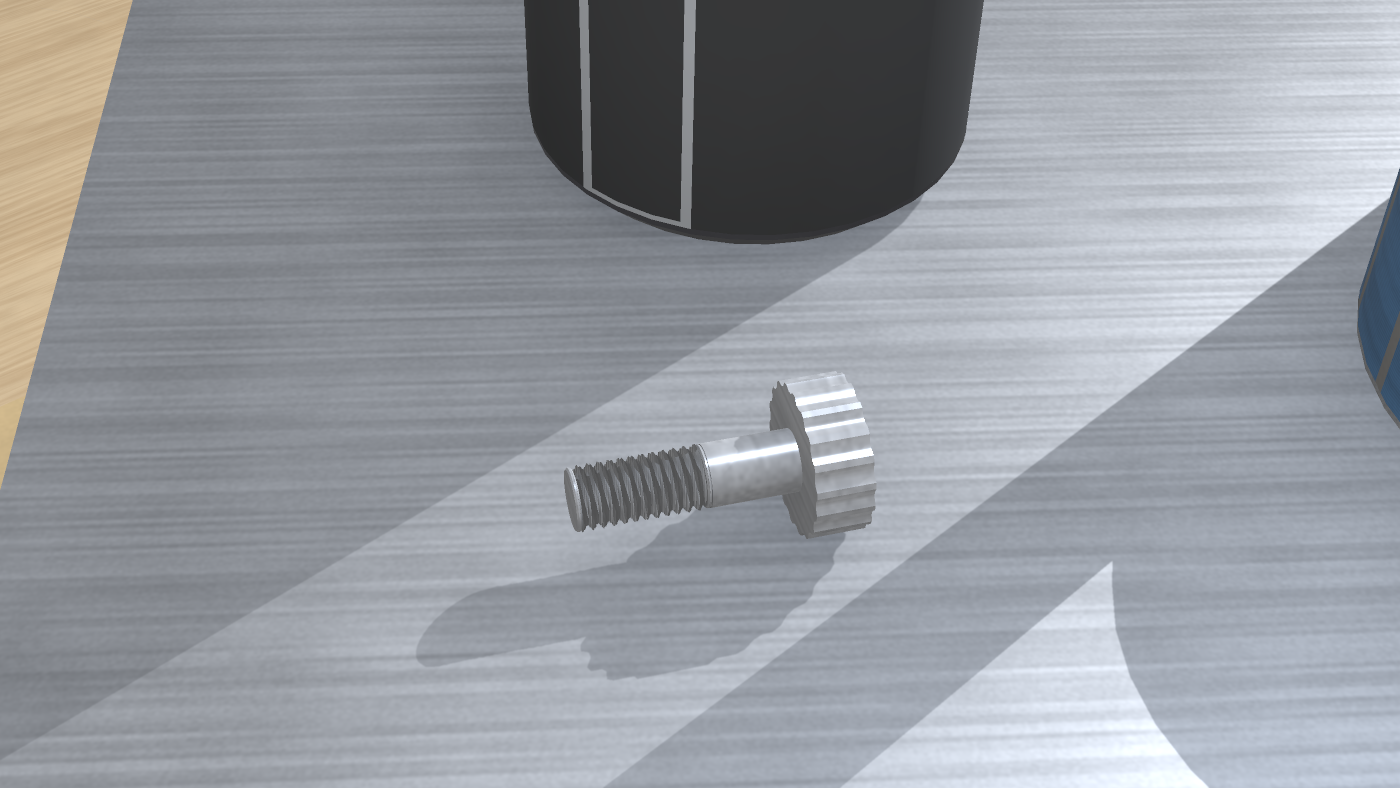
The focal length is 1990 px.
- Which one's further back, the spot at (1013,180) or the bolt seen at (776,462)?
= spot at (1013,180)
- Which one's further back, the spot at (809,493) or the spot at (548,37)?
= spot at (548,37)
- Give the depth of the spot at (628,170) relative to the camera. In inches, please. Number only.
= 10.8
- Can you tell how far the spot at (372,454) is from the camera? In inches, please. Number only.
= 9.9
- For the log: distance between the spot at (628,170) and the bolt seen at (776,462)? In inches, please. Number only.
= 2.3
- How far from the camera would you say the spot at (935,303) is? In inches, please. Number only.
= 10.8
- From the camera, how far is the spot at (771,74)? In inches, please. Number only.
= 10.2
